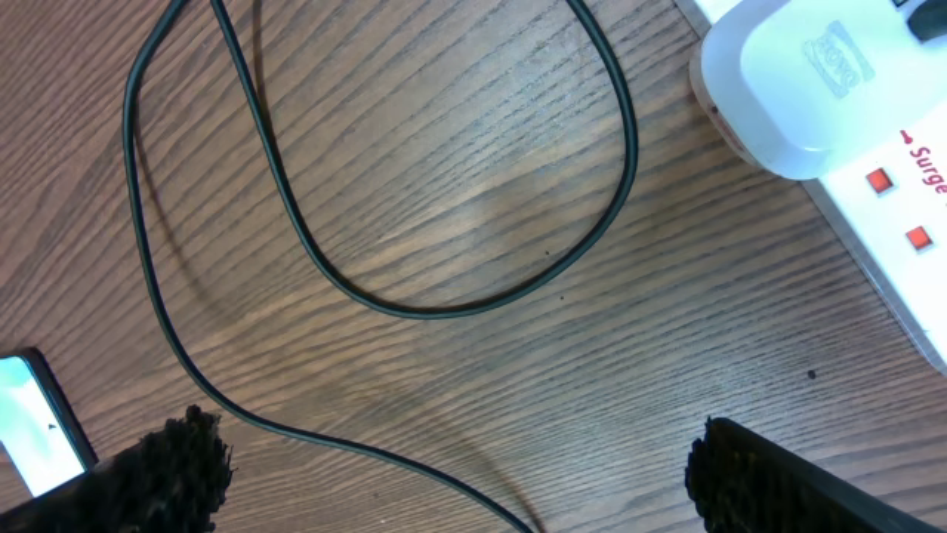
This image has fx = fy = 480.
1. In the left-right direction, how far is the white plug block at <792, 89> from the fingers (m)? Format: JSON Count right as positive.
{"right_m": 0.079}
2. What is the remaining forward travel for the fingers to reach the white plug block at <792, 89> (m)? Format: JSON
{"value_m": 0.052}
